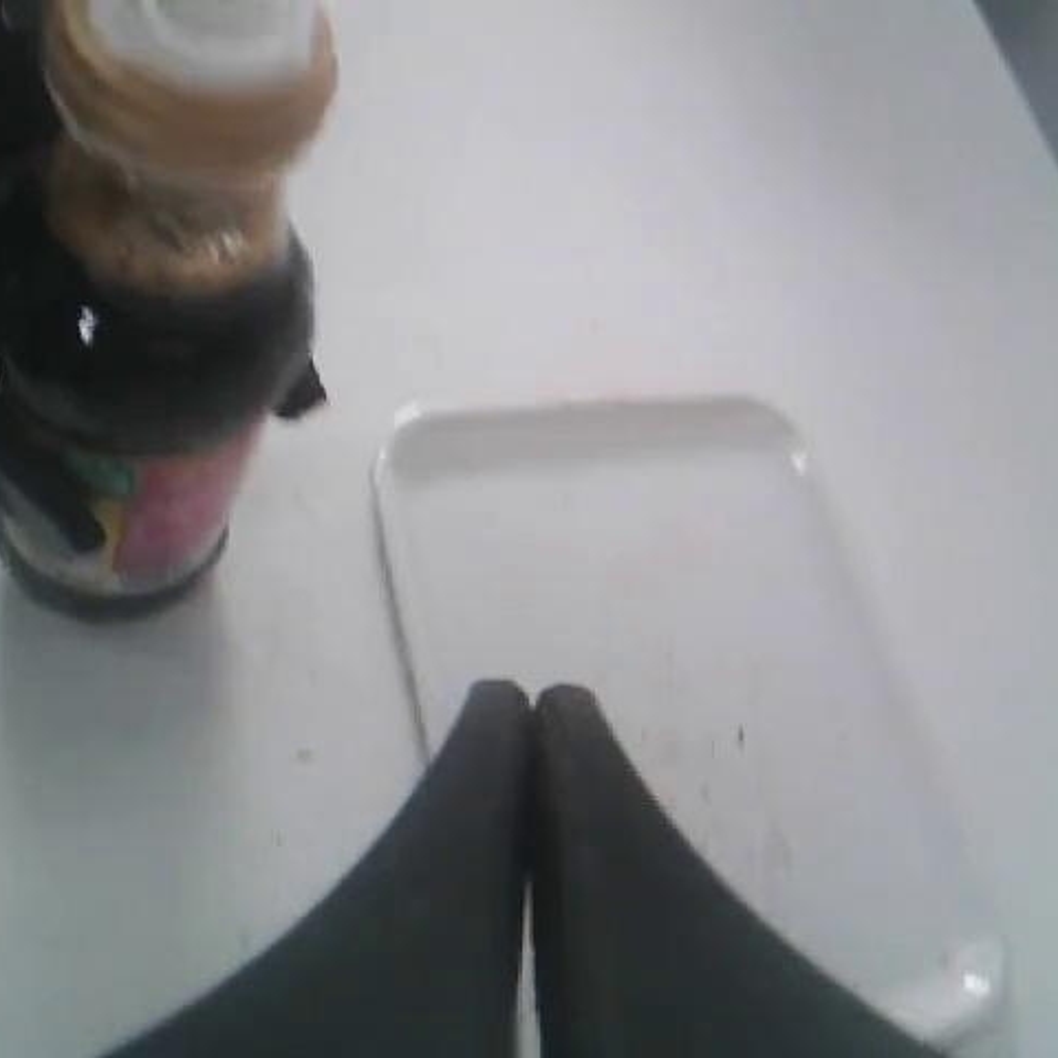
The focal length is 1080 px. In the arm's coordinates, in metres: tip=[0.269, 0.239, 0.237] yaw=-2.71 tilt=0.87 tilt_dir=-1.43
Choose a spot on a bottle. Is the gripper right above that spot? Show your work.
Bottle: pixel (142, 375)
Spot straight below the gripper: (250, 931)
Error right in the picture ≈ -0.051 m
Error up in the picture ≈ 0.084 m
Picture right, in the arm's axes = (cos(yaw), sin(yaw)) = (cos(-2.71), sin(-2.71)) = (-0.908, -0.418)
Picture up, in the arm's axes = (-sin(yaw), cos(yaw)) = (0.418, -0.908)
Move = error right · picture right + error up · picture up = -0.051 · (-0.908, -0.418) + 0.084 · (0.418, -0.908) = (0.081, -0.055) m
Target = tip + move = (0.269, 0.239) + (0.081, -0.055) = (0.350, 0.184) m
Distance to move = √(0.081² + (-0.055)²) = 0.098 m
Lined up (within 0.02 m)? 0.098 ≥ 0.02, so no
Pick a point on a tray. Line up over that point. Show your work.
Tray: pixel (801, 574)
Spot straight below the gripper: (250, 931)
Error right in the picture ≈ 0.200 m
Error up in the picture ≈ 0.139 m
Picture right, in the arm's axes = (cos(yaw), sin(yaw)) = (cos(-2.71), sin(-2.71)) = (-0.908, -0.418)
Picture up, in the arm's axes = (-sin(yaw), cos(yaw)) = (0.418, -0.908)
Move = error right · picture right + error up · picture up = 0.200 · (-0.908, -0.418) + 0.139 · (0.418, -0.908) = (-0.123, -0.210) m
Target = tip + move = (0.269, 0.239) + (-0.123, -0.210) = (0.146, 0.029) m
Distance to move = √((-0.123)² + (-0.210)²) = 0.243 m
Lined up before the move (within 0.02 m)? 0.243 ≥ 0.02, so no
